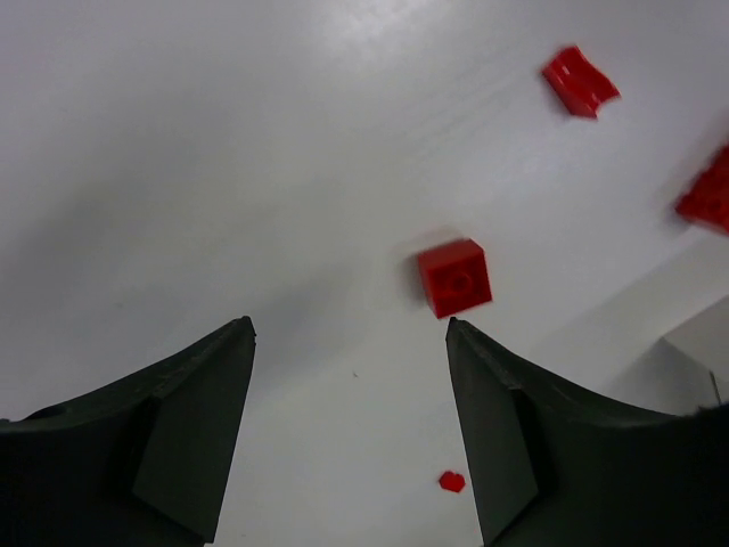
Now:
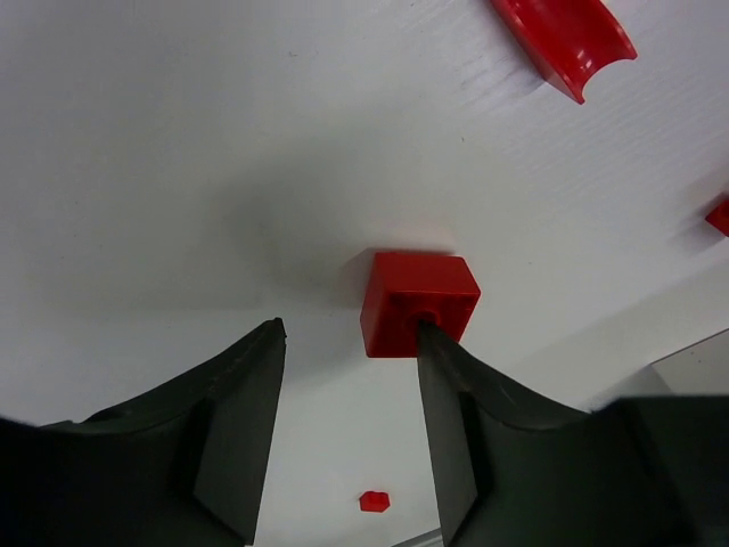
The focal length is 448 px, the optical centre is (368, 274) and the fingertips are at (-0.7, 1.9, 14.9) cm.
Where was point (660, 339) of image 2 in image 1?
[666, 312]
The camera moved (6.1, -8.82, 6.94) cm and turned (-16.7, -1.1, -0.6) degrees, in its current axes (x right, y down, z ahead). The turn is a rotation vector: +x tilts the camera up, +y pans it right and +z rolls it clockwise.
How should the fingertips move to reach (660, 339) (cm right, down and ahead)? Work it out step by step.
Match in image 1: (666, 312)
Lens distortion: small
Corrected for the turn = (666, 312) rotated by (16.7, 1.1, 0.6) degrees = (684, 183)
Disparity in y = 183 - 339 = -156 px
Pixels from centre = 183 - 274 = -91 px
Depth = (focal length * move down - pixels from centre * move ahead) / disparity = (448 * (-8.82) - (-91) * 6.94) / (-156) = (-3951.36 - (-631.54)) / (-156) = -3319.82 / (-156) = 21.3 cm
Right of the camera = (x - centre x) * depth / focal length = (660 - 368) * 21.3 / 448 = 13.9 cm
Down from the camera = (y - centre y) * depth / focal length = (339 - 274) * 21.3 / 448 = 3.1 cm
Offset = (right, down, depth) - fingertips = (13.9, 3.1, 21.3) - (-0.7, 1.9, 14.9) = (14.6, 1.2, 6.4) cm
Is that point where the fingertips would close? no
